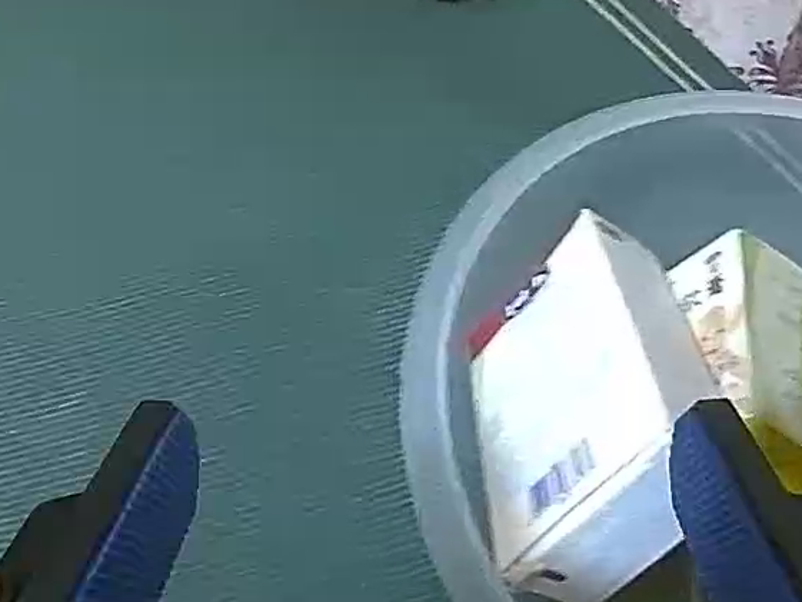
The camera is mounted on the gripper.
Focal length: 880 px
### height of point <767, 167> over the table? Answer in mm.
21

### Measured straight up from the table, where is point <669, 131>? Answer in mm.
34

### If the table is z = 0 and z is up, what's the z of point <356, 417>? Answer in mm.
0

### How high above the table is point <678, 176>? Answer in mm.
20

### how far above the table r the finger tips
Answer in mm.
77

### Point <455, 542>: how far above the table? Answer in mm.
31

